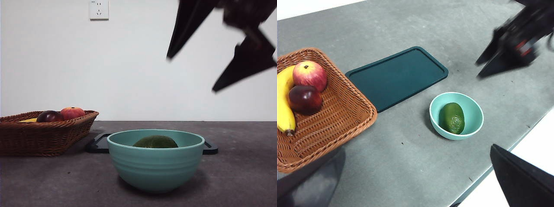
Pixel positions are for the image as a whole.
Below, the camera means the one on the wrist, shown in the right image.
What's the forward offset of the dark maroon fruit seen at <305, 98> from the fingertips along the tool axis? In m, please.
0.275 m.
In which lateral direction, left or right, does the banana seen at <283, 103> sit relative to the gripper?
Left.
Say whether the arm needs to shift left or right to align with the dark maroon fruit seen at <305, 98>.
Left.
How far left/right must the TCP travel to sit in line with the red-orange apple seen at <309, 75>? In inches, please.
9.4 in left.
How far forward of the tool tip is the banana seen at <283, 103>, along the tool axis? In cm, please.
27.5 cm.
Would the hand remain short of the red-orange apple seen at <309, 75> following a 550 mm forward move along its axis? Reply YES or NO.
NO.
